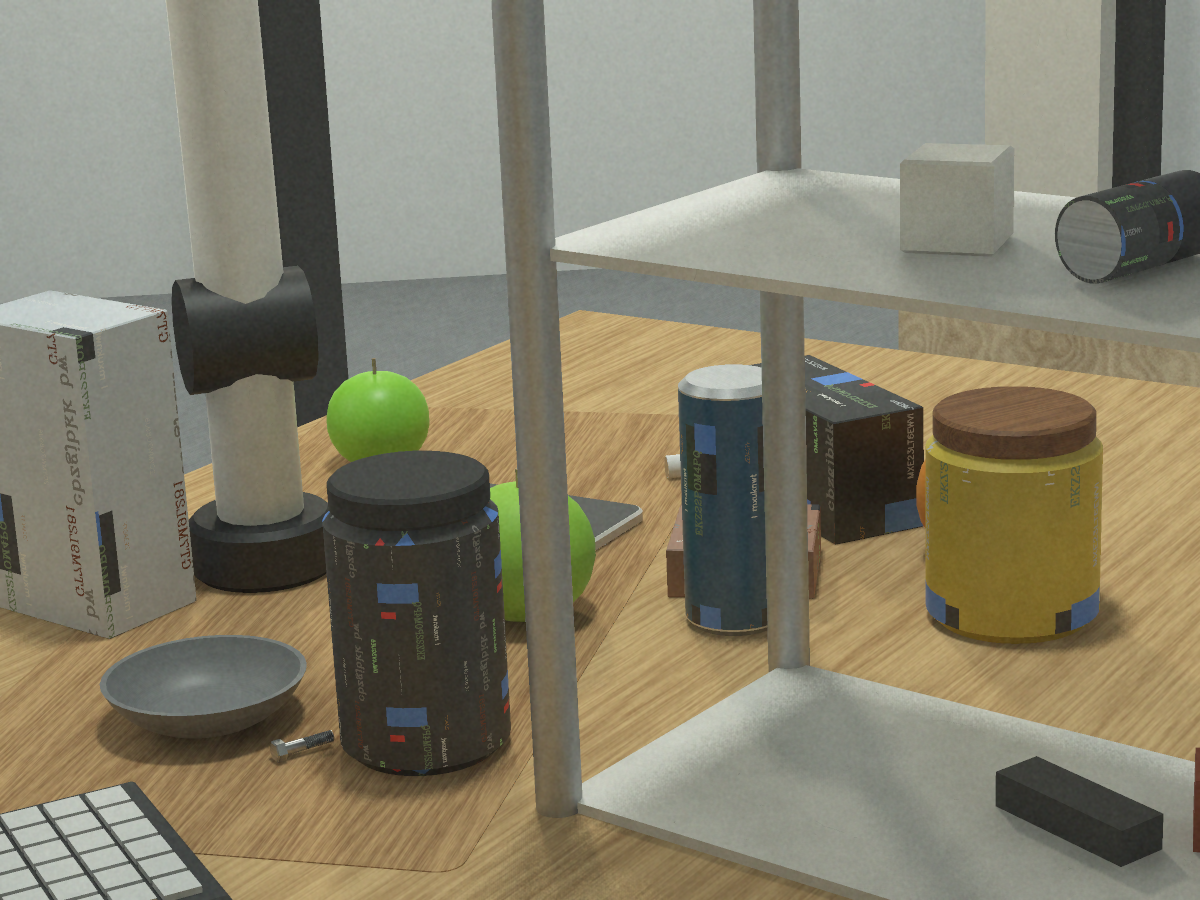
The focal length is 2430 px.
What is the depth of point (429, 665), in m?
1.096
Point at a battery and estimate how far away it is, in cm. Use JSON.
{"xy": [1130, 227], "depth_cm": 89.0}
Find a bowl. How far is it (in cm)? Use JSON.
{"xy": [204, 684], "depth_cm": 121.7}
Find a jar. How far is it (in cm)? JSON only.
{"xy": [417, 612], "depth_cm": 108.7}
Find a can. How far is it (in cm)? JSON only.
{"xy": [723, 499], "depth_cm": 123.8}
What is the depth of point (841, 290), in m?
0.914
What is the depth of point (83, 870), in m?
1.012
